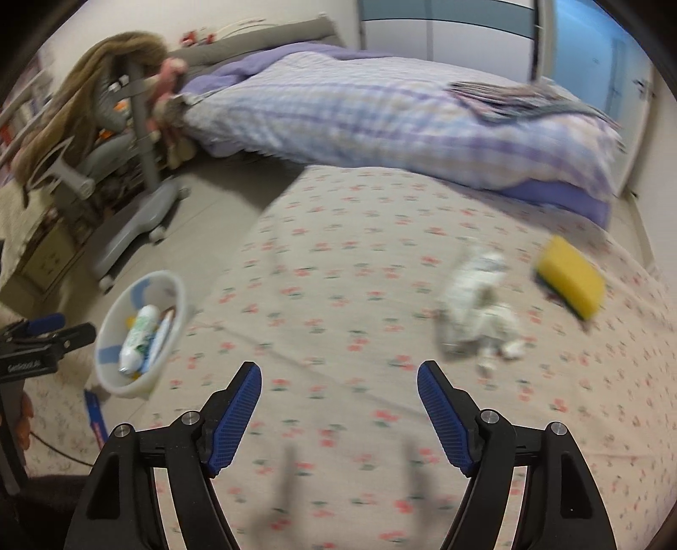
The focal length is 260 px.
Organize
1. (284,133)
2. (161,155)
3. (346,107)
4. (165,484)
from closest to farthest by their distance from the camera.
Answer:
(165,484) < (346,107) < (284,133) < (161,155)

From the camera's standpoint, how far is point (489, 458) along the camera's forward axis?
0.053 metres

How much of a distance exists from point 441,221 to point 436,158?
0.365 ft

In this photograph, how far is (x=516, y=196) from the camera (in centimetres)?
29.2

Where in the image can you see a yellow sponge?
(568, 277)

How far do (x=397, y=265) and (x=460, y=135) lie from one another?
0.687 ft

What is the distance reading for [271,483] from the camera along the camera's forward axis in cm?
14.9

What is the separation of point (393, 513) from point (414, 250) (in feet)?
0.783

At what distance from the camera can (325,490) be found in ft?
0.474

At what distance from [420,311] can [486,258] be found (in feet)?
0.242

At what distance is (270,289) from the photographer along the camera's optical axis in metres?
0.252

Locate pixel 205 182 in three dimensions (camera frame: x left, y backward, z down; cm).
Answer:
(68.0, -109.3, -58.3)

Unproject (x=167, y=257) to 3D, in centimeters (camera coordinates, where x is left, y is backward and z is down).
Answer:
(63.3, -79.7, -15.1)

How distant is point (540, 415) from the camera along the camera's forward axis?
0.151 m

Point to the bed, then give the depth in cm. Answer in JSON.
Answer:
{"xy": [338, 305], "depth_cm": 23.1}

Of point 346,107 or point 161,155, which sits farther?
point 161,155

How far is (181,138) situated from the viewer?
3.460ft

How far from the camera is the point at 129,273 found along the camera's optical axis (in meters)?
0.779

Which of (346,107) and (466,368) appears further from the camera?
(346,107)
